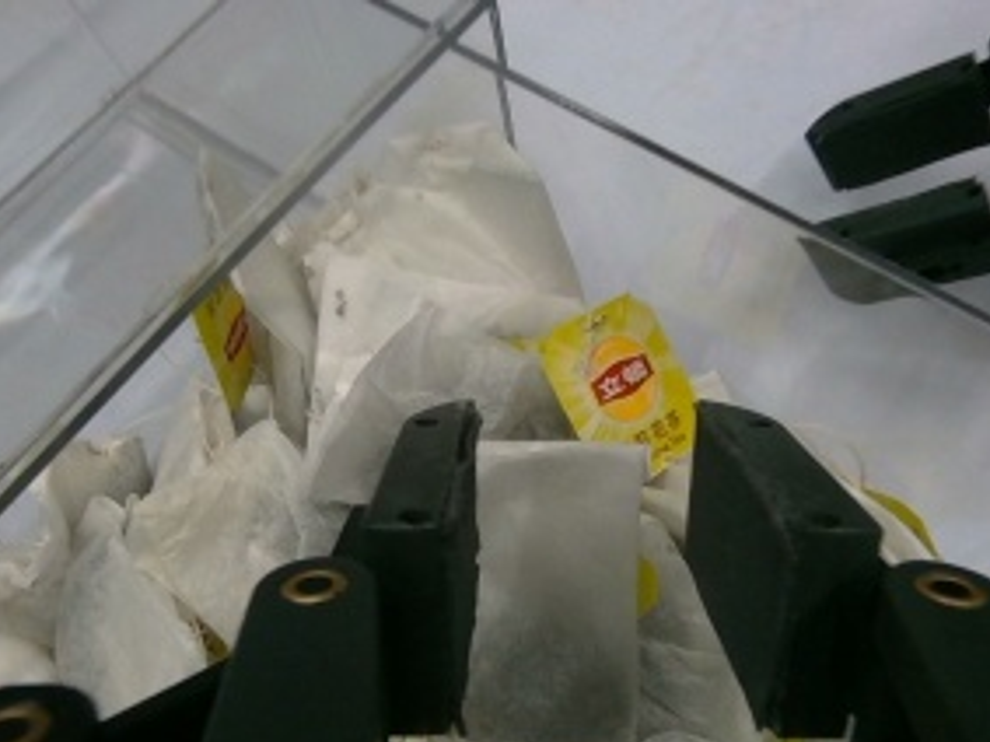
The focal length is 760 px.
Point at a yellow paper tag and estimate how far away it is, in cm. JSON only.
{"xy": [620, 383], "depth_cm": 14.0}
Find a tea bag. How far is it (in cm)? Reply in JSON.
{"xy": [554, 645], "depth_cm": 11.5}
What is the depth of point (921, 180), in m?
0.22
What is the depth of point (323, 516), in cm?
13.2
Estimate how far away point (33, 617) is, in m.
0.15
